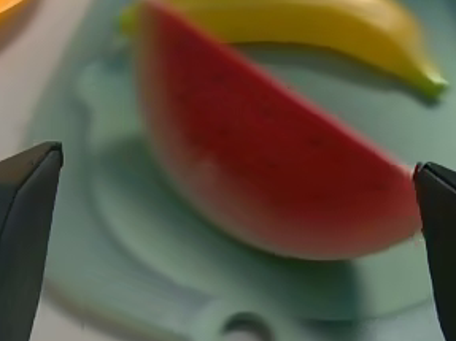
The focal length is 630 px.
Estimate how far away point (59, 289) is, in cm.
23.8
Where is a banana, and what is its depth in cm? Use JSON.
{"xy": [324, 11], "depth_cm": 32.1}
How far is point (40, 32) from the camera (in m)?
0.334
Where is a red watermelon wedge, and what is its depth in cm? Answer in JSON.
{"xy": [266, 164], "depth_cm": 22.2}
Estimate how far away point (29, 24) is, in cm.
33.8
